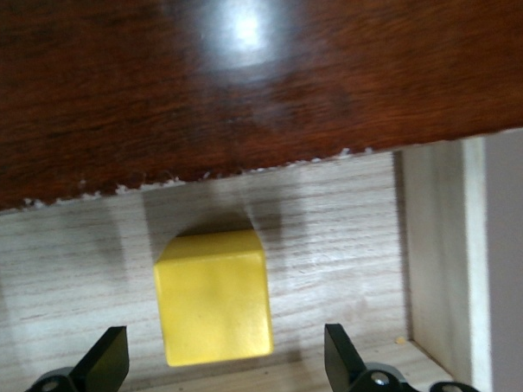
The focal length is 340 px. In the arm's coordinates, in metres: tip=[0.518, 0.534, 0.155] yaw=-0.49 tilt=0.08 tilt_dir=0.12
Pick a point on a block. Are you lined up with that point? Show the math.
Block: at (214, 297)
Where the gripper would land: (226, 330)
Offset right in the picture ~ -0.006 m
Offset up in the picture ~ 0.023 m
Picture right, in the arm's axes = (cos(yaw), sin(yaw)) = (cos(-0.49), sin(-0.49)) = (0.882, -0.471)
Picture up, in the arm's axes = (-sin(yaw), cos(yaw)) = (0.471, 0.882)
Move = offset right * picture right + offset up * picture up = -0.006 * (0.882, -0.471) + 0.023 * (0.471, 0.882) = (0.006, 0.023) m
New position = tip + move = (0.518, 0.534) + (0.006, 0.023) = (0.524, 0.557) m
Length of the move = sqrt(0.006**2 + 0.023**2) = 0.024 m
Lined up (within 0.02 m)? 0.024 >= 0.02, so no
